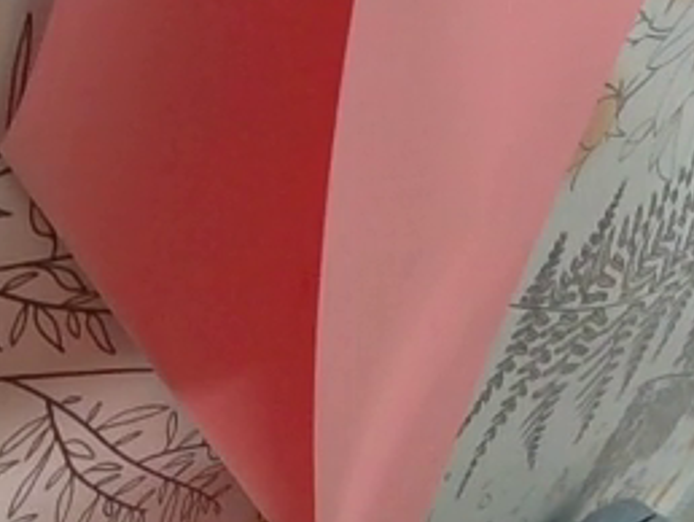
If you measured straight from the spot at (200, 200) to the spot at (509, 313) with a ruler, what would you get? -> Somewhere around 12.2 cm.
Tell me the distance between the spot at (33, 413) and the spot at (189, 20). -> Somewhere around 4.8 cm.
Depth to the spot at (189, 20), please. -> Somewhere near 6.7 cm.
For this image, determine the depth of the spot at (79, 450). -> 10.9 cm.
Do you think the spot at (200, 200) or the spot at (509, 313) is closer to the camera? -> Should be the spot at (200, 200).
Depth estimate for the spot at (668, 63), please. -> 18.0 cm or so.
